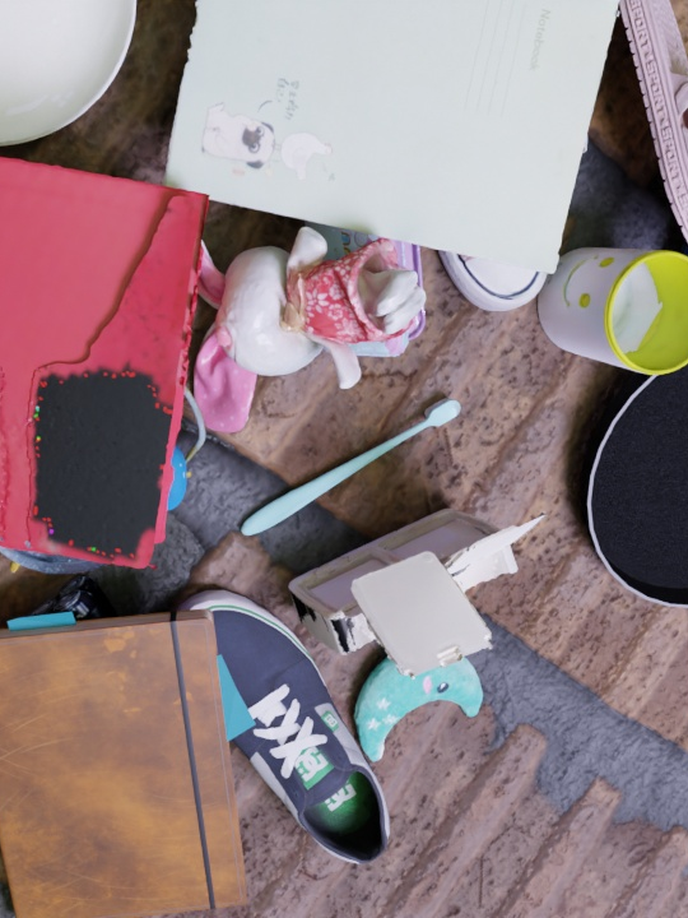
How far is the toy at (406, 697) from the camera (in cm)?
88.3
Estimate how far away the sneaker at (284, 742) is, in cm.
82.9
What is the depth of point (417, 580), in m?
0.736
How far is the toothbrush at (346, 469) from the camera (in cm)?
83.5
